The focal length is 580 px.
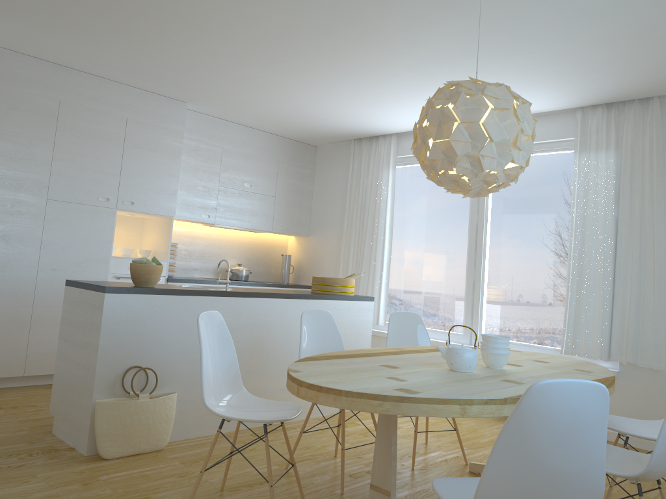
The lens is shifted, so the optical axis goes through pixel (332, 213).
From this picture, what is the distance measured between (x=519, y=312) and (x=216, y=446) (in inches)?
118

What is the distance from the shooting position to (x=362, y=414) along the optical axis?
15.4 ft

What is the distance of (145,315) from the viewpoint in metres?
3.50

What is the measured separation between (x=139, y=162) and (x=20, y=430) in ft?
8.45

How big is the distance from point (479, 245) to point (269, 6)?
3.19 m

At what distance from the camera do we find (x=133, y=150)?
5355 millimetres

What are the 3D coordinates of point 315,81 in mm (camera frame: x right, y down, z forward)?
(-144, -1099, 4800)

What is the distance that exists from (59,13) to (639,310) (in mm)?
4684

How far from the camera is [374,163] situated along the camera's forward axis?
256 inches

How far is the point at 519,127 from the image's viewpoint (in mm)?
2790

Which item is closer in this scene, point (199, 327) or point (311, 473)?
point (199, 327)

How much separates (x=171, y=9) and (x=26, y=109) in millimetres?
1880

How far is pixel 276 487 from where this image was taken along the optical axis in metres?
3.00

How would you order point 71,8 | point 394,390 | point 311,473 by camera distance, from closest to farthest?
point 394,390 < point 311,473 < point 71,8

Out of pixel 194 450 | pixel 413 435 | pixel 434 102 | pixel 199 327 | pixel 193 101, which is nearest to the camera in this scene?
pixel 199 327

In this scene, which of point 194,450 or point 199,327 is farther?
point 194,450

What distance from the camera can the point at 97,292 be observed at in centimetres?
339

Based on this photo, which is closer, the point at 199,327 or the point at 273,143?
the point at 199,327

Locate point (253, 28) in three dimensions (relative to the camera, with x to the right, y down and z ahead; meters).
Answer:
(-0.52, -1.23, 3.82)

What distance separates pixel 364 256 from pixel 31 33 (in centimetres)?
379

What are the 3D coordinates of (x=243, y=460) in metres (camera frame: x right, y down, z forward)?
(-0.52, 1.45, 3.36)

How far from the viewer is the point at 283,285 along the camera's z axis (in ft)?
21.8

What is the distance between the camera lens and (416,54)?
13.3ft
